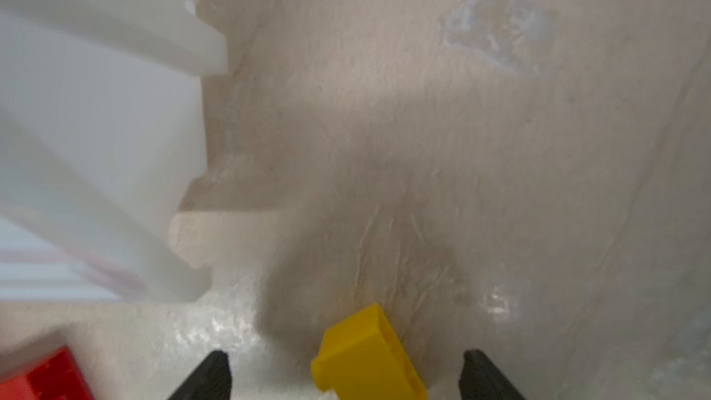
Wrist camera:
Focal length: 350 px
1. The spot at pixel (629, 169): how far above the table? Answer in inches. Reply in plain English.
Its height is 0.0 inches.
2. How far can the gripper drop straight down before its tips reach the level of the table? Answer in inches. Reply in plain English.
The drop is 0.7 inches.
